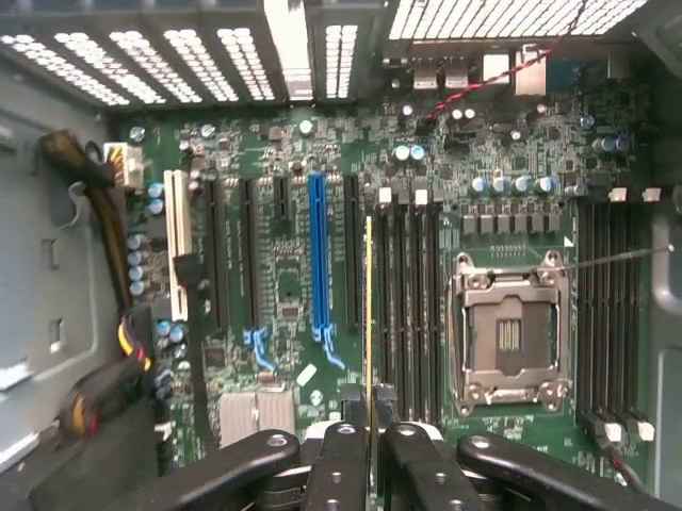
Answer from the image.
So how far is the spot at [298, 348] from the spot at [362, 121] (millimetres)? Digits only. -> 144
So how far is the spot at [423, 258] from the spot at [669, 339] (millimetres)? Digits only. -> 158
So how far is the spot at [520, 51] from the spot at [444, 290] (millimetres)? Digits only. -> 139
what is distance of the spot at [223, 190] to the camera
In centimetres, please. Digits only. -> 25.2
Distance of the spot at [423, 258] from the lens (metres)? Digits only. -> 0.256
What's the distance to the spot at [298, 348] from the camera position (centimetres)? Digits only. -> 26.1
